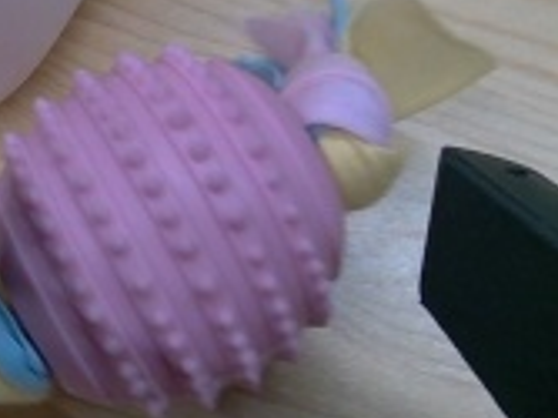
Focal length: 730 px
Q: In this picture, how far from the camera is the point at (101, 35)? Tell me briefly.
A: The depth of the point at (101, 35) is 15.9 cm.
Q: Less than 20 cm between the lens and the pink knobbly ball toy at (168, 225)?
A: Yes.
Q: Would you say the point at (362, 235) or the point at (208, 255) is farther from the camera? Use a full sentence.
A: In terms of distance to the camera, between the point at (362, 235) and the point at (208, 255) the larger belongs to the point at (362, 235).
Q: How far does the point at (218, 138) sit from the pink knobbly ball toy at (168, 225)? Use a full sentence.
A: The vector from the pink knobbly ball toy at (168, 225) to the point at (218, 138) has a length of 1.2 cm.
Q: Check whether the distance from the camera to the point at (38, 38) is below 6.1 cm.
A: No.
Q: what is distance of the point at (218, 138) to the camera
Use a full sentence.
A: Judging by eye, the point at (218, 138) is 8.6 cm from the camera.
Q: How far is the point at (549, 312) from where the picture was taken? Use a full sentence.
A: Judging by eye, the point at (549, 312) is 8.2 cm from the camera.
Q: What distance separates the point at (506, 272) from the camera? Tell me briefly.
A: The depth of the point at (506, 272) is 8.9 cm.
